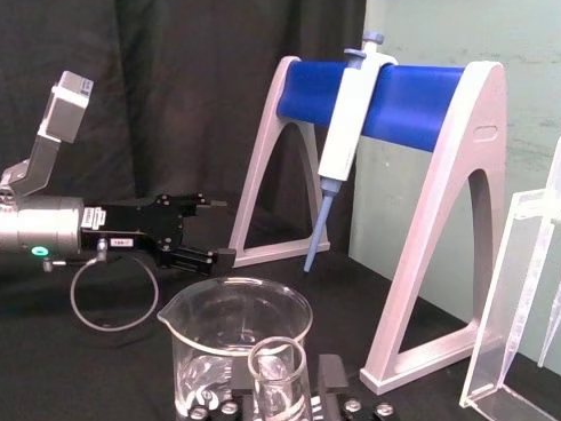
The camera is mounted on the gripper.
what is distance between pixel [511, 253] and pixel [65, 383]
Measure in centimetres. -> approximately 37.9 cm
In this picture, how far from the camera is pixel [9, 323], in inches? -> approximately 17.8 in
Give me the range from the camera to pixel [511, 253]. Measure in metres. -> approximately 0.337 m
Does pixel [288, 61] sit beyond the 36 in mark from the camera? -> no
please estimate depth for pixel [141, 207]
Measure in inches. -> approximately 17.9 in
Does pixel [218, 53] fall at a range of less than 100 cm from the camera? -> yes
